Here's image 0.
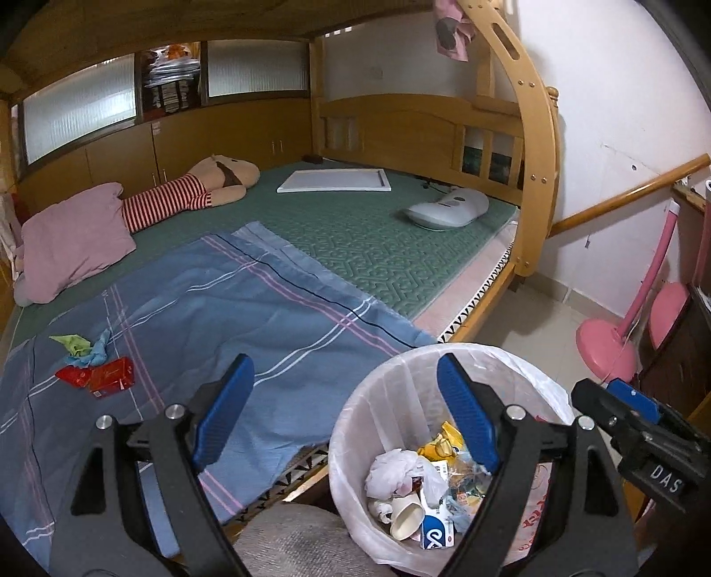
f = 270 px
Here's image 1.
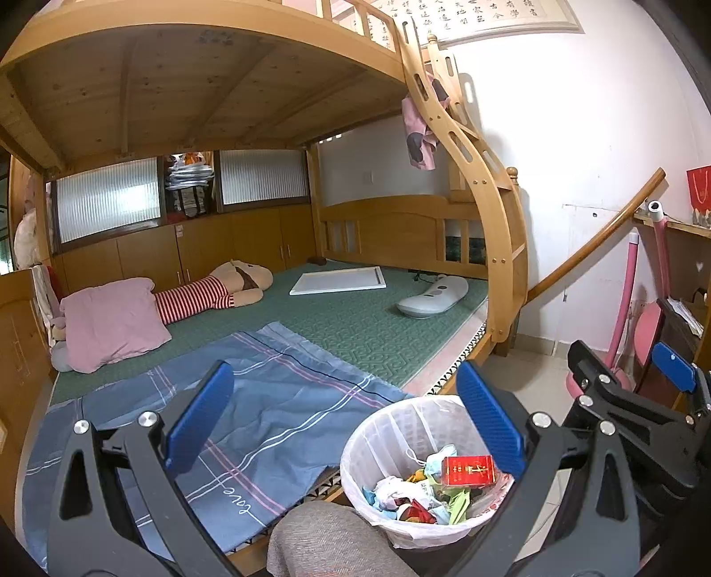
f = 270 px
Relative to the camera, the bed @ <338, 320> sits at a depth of 1.038m.
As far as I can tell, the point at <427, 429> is 0.462m from the camera.
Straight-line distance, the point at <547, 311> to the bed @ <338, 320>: 1.060m.
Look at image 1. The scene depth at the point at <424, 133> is 0.836m.
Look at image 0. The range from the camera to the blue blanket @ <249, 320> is 0.463m.
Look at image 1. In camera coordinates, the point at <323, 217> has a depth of 2.026m.
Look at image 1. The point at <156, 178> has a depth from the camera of 1.285m.
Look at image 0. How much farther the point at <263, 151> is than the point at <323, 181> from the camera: 0.275m.
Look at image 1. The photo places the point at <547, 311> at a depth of 1.119m.
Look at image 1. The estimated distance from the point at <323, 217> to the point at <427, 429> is 1.787m.
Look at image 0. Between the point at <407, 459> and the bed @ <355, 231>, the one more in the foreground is the point at <407, 459>.
